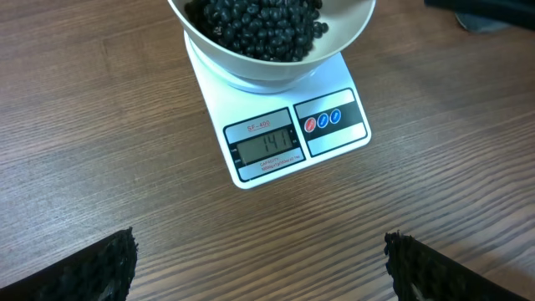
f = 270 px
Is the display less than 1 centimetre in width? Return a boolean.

False

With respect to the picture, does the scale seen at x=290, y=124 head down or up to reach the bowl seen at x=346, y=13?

Up

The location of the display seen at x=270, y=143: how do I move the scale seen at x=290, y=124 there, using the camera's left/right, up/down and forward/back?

Left by 2 centimetres, down by 2 centimetres, back by 0 centimetres

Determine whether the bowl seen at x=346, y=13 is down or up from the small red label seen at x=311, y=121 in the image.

Up

